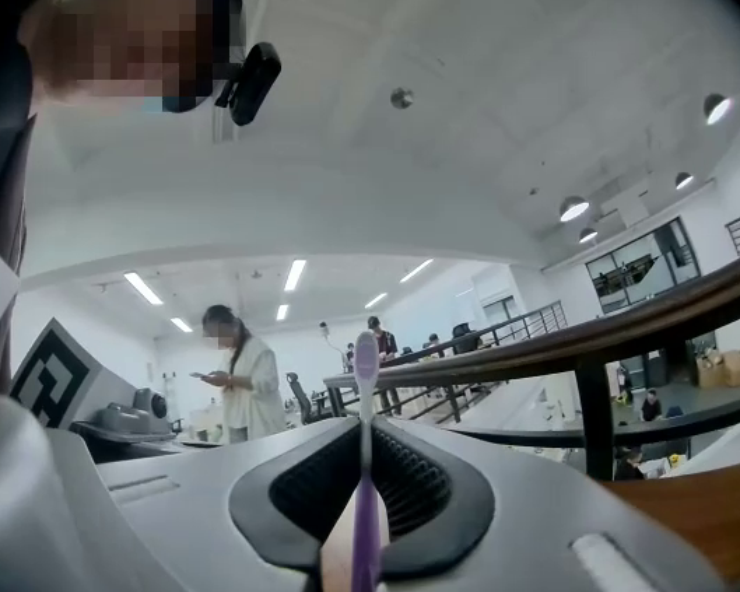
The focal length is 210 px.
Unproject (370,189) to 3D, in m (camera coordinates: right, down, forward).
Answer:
(0.001, -1.198, 2.247)

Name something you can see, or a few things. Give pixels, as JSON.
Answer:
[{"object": "purple toothbrush", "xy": [364, 510]}]

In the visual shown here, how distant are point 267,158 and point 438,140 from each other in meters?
2.115

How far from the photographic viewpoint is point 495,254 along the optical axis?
3.239m

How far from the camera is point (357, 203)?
2.120 m

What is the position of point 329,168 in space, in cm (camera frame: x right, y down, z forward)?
(-43.2, -137.6, 207.8)

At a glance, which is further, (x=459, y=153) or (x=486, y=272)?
(x=486, y=272)

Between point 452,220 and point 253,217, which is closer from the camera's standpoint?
point 253,217

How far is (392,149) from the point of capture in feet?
7.921

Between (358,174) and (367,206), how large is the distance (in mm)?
447

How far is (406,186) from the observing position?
2.537m

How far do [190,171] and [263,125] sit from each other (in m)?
0.830

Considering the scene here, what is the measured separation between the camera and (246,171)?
1657 mm

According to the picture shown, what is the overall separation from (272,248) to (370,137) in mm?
1760

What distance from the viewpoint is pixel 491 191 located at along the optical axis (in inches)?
130.89

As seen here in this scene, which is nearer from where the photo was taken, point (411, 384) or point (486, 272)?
point (411, 384)

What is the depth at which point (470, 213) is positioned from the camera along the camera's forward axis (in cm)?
309.5

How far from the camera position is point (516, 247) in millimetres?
3719
